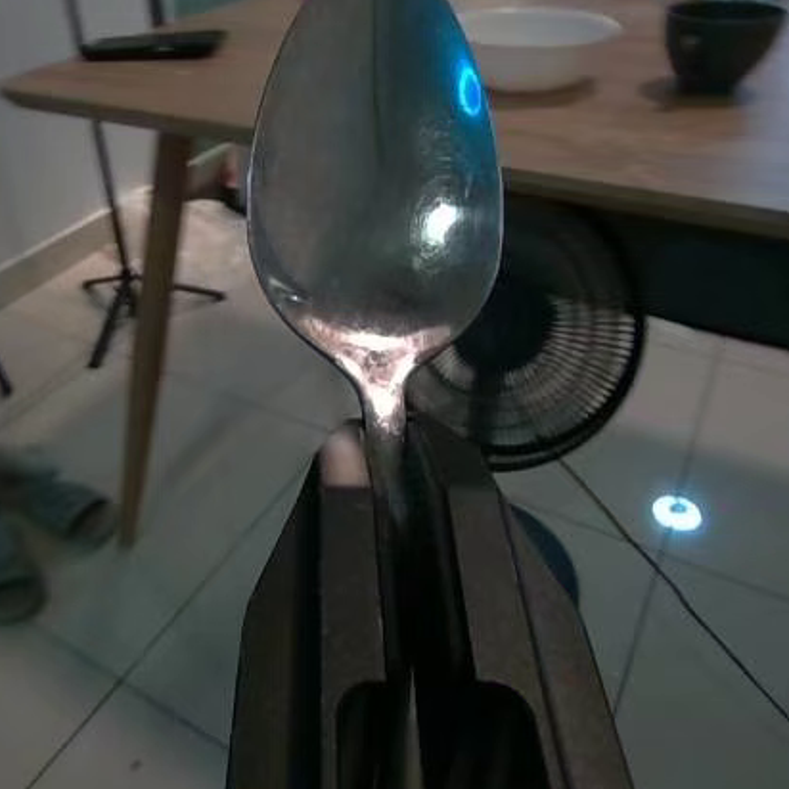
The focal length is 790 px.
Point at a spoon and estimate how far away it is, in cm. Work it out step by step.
Location: (378, 159)
Opposite edges: (257, 274), (496, 274)
Span in pixels = 496 - 257 = 239 px
Real span ~ 3.8 cm
Distance = focal length * real span / span in pixels = 790 * 3.8 / 239 = 12.6 cm
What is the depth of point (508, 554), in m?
0.074
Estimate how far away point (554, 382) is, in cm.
83.2
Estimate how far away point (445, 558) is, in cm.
7.5
